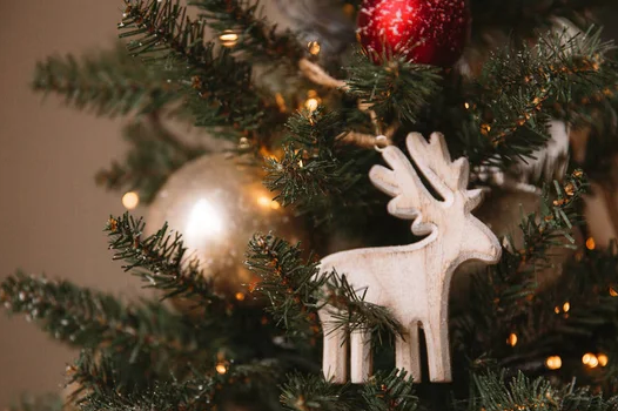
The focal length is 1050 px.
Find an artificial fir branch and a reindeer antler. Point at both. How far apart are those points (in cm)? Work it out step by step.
Artificial fir branch: at (156, 397), depth ≈ 47.5 cm
Reindeer antler: at (412, 183), depth ≈ 46.7 cm
Difference in the image plane ≈ 15.0 cm
Depth difference = 47.5 - 46.7 = 0.8 cm
Distance = √(difference in the image plane² + depth difference²) = √(15.0² + 0.8²) = 15.0 cm
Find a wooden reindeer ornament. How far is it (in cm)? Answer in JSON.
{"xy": [411, 262], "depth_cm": 46.0}
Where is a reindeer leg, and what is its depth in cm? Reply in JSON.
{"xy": [334, 349], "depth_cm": 46.2}
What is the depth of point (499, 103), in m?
0.466
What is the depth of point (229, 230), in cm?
52.3
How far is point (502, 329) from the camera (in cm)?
50.0
